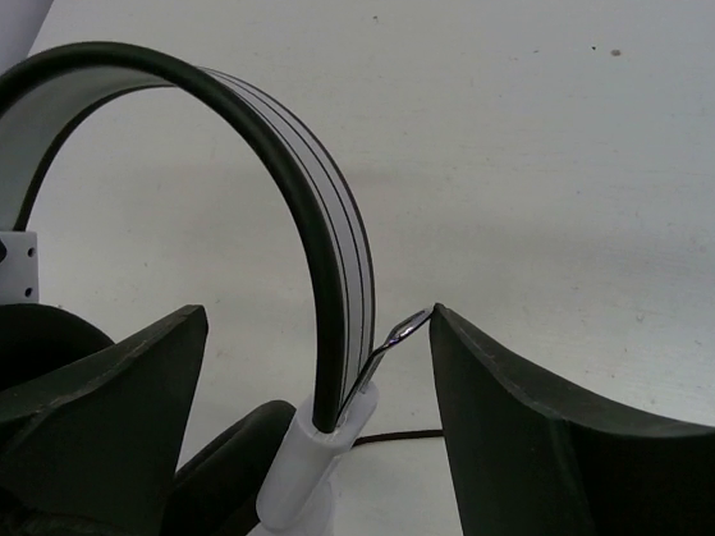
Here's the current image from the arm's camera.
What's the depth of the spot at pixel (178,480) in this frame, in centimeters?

15 cm

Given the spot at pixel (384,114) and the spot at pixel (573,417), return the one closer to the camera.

the spot at pixel (573,417)

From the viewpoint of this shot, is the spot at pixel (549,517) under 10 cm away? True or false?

true

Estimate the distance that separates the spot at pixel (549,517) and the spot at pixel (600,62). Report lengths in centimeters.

38 cm

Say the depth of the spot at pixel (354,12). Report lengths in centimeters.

47 cm

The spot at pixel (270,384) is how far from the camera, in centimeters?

38 cm

